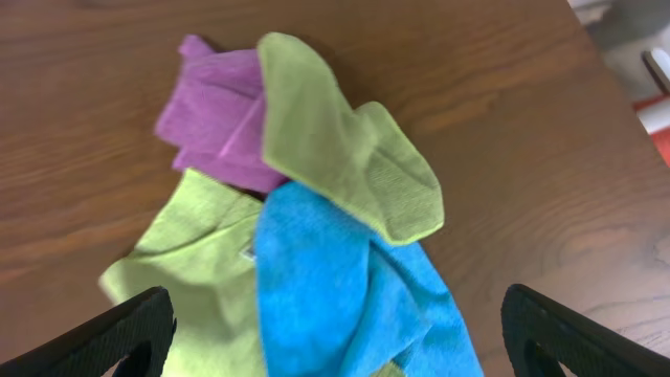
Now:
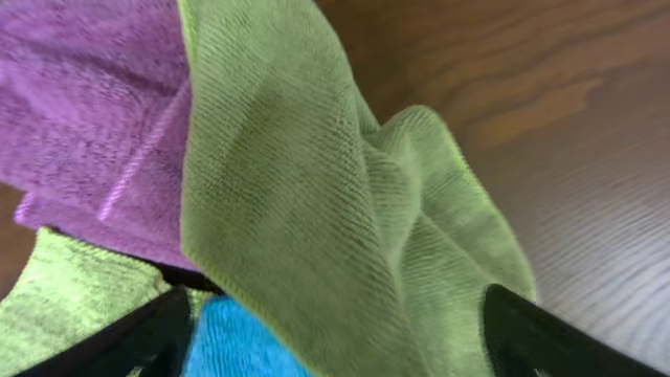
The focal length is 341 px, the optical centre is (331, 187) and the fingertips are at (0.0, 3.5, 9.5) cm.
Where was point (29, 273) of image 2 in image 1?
[178, 193]
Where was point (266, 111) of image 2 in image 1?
[298, 100]
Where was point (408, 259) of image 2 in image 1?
[368, 170]
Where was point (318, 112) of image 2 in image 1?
[320, 98]
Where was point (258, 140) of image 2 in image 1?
[296, 111]
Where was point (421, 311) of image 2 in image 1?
[377, 193]
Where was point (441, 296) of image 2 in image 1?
[385, 187]
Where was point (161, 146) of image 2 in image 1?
[251, 120]
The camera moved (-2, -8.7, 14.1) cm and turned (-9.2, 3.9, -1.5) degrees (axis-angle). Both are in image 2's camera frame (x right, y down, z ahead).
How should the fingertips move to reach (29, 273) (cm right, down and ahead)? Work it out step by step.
Same point in image 1: (178, 193)
Lens distortion: small
Corrected for the turn = (178, 193) rotated by (9.2, -3.9, 1.5) degrees = (148, 133)
Shift in y = 133 − 273 = -140 px
Pixels from centre = 133 − 187 = -54 px
Depth = (focal length × move down − pixels from centre × move ahead) / shift = (341 × (-8.7) − (-54) × 14.1) / (-140) = (-2966.7 − (-761.4)) / (-140) = -2205.3 / (-140) = 15.8 cm
Right of the camera ≈ -14.2 cm
Down from the camera ≈ 4.1 cm
Offset = (right, down, depth) − fingertips = (-14.2, 4.1, 15.8) − (0.0, 3.5, 9.5) = (-14.2, 0.6, 6.3) cm
If I closed now, would that point be between the fingertips? no
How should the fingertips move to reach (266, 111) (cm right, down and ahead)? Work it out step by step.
Same point in image 1: (298, 100)
Lens distortion: small
Corrected for the turn = (298, 100) rotated by (9.2, -3.9, 1.5) degrees = (275, 36)
Shift in y = 36 − 111 = -75 px
Pixels from centre = 36 − 187 = -151 px
Depth = (focal length × move down − pixels from centre × move ahead) / shift = (341 × (-8.7) − (-151) × 14.1) / (-75) = (-2966.7 − (-2129.1)) / (-75) = -837.6 / (-75) = 11.2 cm
Right of the camera = (x − centre x) × depth / focal length = (266 − 331) × 11.2 / 341 = -2.1 cm
Down from the camera = (y − centre y) × depth / focal length = (111 − 187) × 11.2 / 341 = -2.5 cm
Offset = (right, down, depth) − fingertips = (-2.1, -2.5, 11.2) − (0.0, 3.5, 9.5) = (-2.1, -6.0, 1.7) cm
If I closed now, would that point be between the fingertips? no
